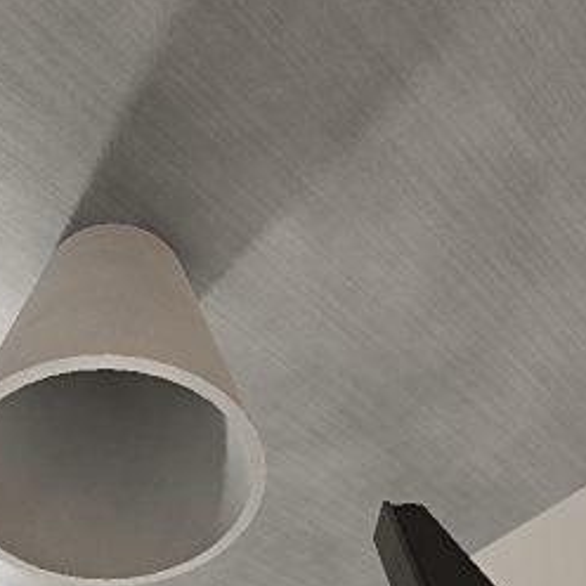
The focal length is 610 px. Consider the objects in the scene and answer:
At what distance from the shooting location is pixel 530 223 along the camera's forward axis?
0.724 ft

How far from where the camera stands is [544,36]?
194 millimetres

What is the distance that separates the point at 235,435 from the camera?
136mm

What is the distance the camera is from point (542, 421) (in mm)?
266

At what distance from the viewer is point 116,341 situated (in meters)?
0.109

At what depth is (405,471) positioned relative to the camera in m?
0.264

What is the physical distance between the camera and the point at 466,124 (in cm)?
20.0

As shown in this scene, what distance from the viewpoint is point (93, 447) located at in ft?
0.534
